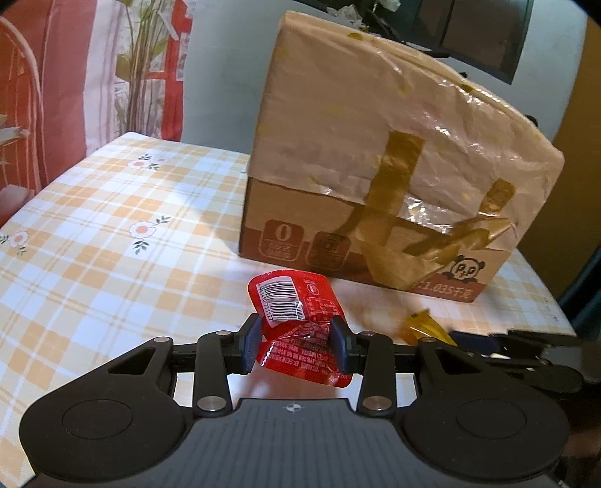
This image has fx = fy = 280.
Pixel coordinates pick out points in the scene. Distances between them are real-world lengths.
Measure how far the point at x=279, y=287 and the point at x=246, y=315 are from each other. 7.3 centimeters
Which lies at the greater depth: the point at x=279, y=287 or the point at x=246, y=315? the point at x=246, y=315
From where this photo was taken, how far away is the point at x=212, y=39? 80.3 centimeters
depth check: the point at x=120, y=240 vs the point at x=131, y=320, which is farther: the point at x=120, y=240
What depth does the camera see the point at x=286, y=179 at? 21.4 centimeters
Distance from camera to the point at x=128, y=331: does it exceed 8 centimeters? yep
